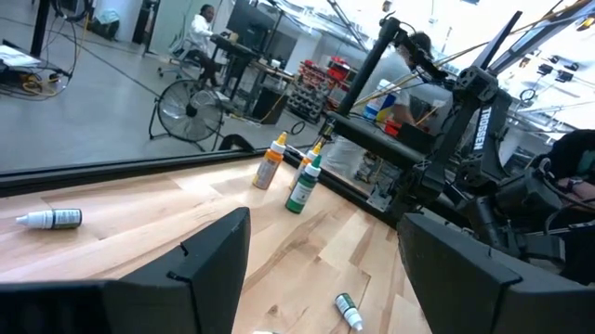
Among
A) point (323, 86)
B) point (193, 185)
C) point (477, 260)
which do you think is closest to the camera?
point (477, 260)

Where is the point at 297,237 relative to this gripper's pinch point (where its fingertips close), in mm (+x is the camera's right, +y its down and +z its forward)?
(-14, 95, 407)

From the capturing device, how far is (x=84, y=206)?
0.355 metres

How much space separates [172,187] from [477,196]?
51.4 centimetres

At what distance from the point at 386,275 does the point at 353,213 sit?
0.778ft

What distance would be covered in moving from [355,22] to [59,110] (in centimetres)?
372.3

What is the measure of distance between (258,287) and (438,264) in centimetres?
30.6

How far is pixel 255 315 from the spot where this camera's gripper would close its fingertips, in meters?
0.252

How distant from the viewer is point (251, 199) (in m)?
0.560

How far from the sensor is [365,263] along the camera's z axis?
54.7 centimetres

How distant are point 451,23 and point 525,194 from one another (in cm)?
445.1

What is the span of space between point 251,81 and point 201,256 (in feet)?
13.056

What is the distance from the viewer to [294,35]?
14.667 feet

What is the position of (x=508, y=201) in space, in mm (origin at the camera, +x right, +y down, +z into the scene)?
(328, 50, 471)

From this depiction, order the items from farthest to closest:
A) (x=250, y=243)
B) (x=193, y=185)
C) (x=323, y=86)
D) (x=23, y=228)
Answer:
(x=323, y=86)
(x=193, y=185)
(x=250, y=243)
(x=23, y=228)

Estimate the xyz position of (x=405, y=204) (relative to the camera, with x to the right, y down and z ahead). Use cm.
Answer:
(26.1, 8.4, 74.3)

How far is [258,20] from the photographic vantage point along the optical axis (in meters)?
3.495

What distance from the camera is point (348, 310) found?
0.369 metres

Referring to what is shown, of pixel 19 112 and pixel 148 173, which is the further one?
pixel 19 112

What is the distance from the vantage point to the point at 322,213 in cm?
66.4

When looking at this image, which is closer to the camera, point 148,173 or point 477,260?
point 477,260

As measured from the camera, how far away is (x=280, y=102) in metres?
4.051

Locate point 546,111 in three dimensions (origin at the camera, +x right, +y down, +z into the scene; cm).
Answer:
(296.0, -70.7, 358.2)

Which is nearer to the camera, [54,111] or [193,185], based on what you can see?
[193,185]

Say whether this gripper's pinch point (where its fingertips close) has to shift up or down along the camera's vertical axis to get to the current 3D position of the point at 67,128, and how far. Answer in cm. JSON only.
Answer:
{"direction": "up", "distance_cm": 33.6}

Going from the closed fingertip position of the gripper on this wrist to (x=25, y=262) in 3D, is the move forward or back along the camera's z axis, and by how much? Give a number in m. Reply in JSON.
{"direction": "forward", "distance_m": 0.158}

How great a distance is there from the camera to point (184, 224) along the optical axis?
39.9 centimetres
